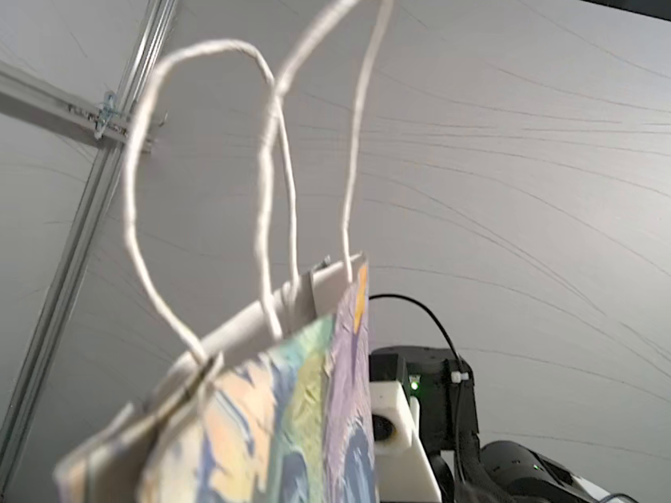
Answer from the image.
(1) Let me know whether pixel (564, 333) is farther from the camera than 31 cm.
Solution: yes
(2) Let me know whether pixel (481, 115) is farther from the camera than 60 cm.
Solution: yes
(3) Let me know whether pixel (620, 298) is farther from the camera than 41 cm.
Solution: yes
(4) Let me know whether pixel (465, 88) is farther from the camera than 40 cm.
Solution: yes
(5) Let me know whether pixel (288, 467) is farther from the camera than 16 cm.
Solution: no
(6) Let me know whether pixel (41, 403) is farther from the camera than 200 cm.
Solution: no
